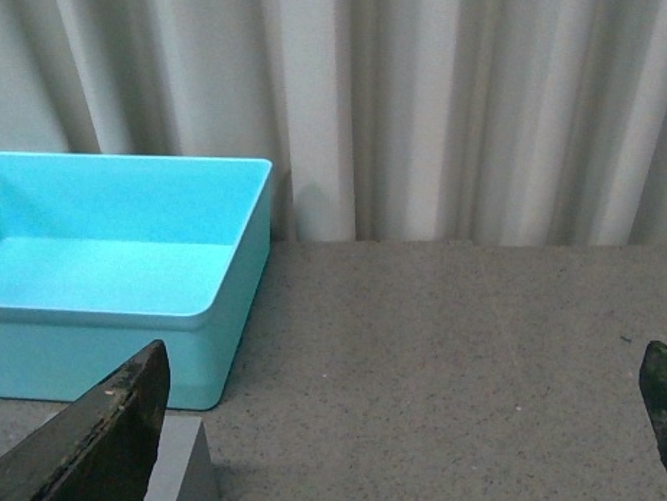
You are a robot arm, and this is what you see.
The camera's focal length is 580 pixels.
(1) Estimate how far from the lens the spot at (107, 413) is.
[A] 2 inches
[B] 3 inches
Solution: B
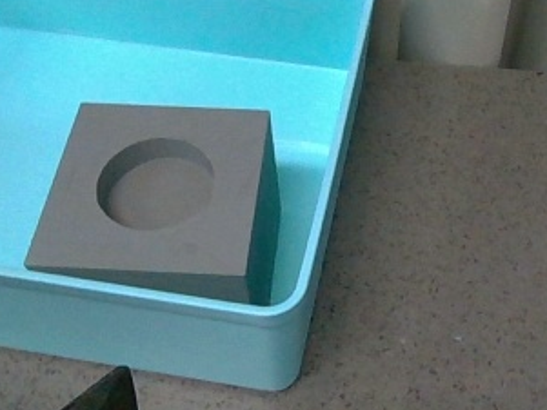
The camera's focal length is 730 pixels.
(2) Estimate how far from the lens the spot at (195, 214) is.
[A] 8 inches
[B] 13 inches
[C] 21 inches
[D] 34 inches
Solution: B
